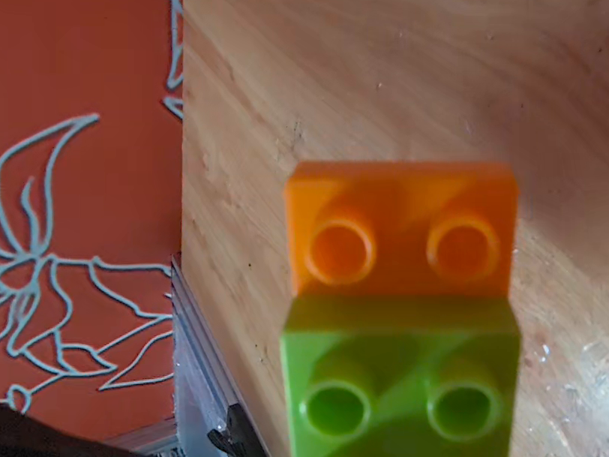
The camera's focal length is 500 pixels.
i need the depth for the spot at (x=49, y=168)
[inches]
22
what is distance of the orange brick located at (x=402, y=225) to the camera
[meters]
0.07
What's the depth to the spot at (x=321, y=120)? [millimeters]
295
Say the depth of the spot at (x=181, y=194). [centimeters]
63
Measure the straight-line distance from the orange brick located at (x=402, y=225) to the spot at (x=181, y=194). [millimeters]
579
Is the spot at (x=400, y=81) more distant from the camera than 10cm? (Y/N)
Y
